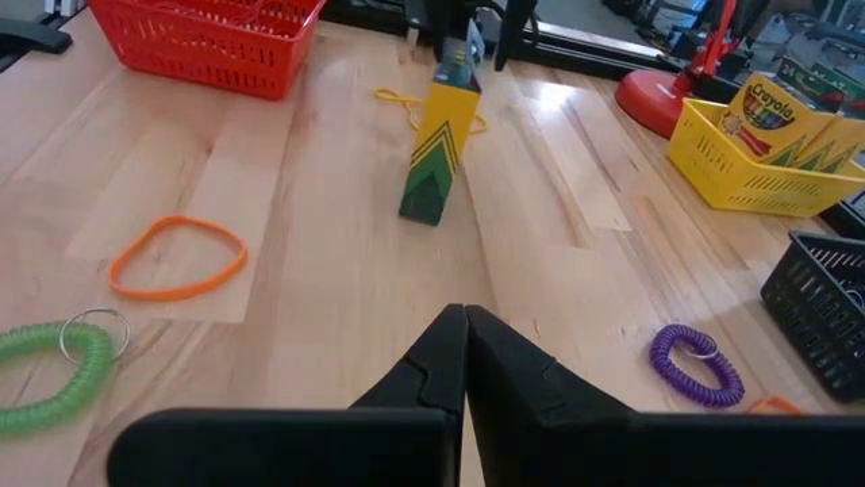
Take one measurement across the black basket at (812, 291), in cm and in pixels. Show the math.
Actual size ≈ 9.3 cm
Opposite edges: (812, 236), (812, 372)
Size in pixels = 372 − 236 = 136 px
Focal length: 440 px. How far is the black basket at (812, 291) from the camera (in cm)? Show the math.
Depth = focal length × actual size / size in pixels = 440 × 9.3 / 136 = 30.1 cm
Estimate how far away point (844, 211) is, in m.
0.425
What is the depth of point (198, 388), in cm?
18.8
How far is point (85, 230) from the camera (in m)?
0.230
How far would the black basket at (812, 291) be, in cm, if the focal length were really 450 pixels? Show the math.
Depth = focal length × actual size / size in pixels = 450 × 9.3 / 136 = 30.8 cm
